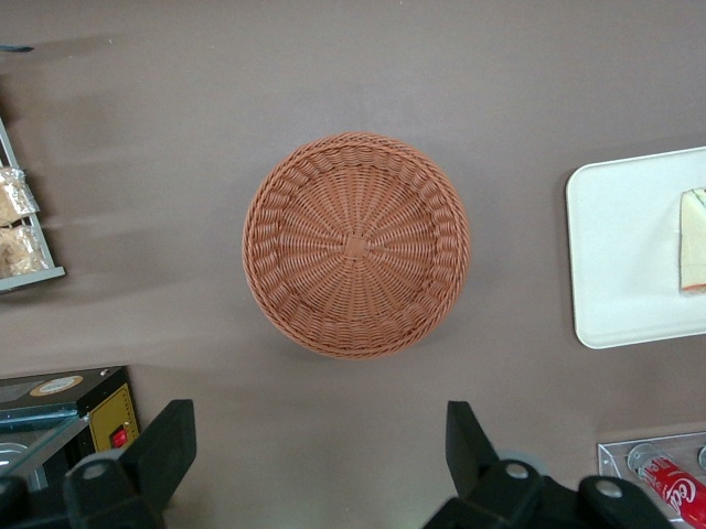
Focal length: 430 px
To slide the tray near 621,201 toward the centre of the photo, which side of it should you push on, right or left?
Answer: right
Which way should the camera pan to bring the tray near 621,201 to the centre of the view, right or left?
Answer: right
